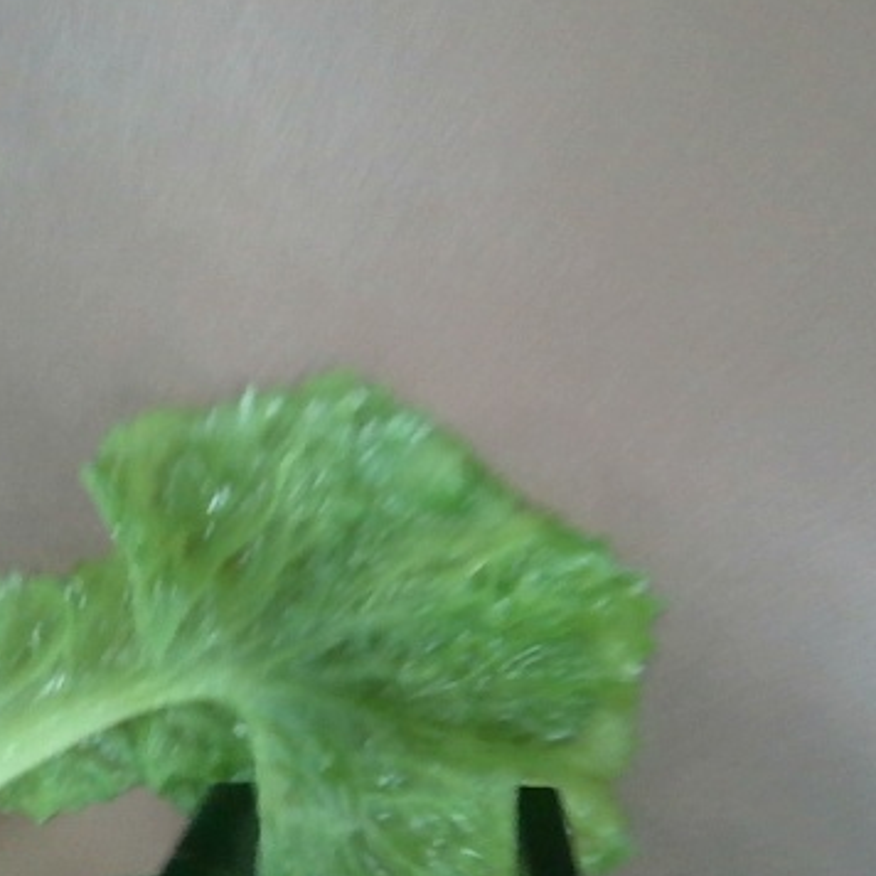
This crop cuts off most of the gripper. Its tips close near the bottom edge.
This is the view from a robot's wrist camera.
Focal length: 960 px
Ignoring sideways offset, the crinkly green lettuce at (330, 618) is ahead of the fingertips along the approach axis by 2.5 cm.
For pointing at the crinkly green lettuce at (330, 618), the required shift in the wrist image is up.
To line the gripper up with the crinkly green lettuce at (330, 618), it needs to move 1.1 cm left.
